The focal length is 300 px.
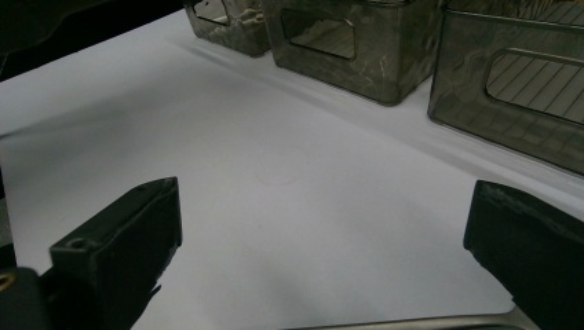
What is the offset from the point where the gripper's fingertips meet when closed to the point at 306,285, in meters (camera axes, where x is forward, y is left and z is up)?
(0.035, 0.001, -0.053)

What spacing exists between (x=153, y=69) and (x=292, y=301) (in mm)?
345

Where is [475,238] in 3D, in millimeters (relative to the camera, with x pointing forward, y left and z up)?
(84, -52, -21)

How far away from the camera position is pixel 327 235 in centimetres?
16.5

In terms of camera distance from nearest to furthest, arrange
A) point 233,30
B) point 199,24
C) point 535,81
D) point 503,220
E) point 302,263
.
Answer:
1. point 503,220
2. point 302,263
3. point 535,81
4. point 233,30
5. point 199,24

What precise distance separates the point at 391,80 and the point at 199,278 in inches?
7.25

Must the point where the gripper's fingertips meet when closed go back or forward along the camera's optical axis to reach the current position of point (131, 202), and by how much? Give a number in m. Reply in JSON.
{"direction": "back", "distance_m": 0.043}

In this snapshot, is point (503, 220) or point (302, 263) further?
point (302, 263)

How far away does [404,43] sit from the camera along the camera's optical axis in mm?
204

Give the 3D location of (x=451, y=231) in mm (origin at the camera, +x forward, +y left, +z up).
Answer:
(153, -82, -34)

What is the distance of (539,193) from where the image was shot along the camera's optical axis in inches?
6.26

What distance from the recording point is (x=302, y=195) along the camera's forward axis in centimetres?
18.8

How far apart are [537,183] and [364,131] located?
4.17 inches

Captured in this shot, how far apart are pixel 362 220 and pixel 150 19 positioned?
58.4 centimetres

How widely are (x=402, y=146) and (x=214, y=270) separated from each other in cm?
14.2

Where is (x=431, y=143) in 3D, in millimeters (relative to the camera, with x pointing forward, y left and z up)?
(199, -93, 14)

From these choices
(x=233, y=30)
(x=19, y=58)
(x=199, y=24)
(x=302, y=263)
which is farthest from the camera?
(x=19, y=58)

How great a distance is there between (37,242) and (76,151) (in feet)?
0.329

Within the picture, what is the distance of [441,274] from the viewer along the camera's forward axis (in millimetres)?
139

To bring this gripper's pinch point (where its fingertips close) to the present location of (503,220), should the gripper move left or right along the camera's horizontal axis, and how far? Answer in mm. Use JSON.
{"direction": "right", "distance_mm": 45}

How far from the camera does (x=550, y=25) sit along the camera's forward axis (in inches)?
5.31

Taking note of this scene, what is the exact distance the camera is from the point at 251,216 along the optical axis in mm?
184

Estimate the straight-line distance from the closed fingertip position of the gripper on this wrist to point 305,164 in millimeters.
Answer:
95

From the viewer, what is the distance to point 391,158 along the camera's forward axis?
0.196m

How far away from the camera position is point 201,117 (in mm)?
275

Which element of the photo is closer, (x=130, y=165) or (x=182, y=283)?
(x=182, y=283)

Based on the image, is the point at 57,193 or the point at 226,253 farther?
the point at 57,193
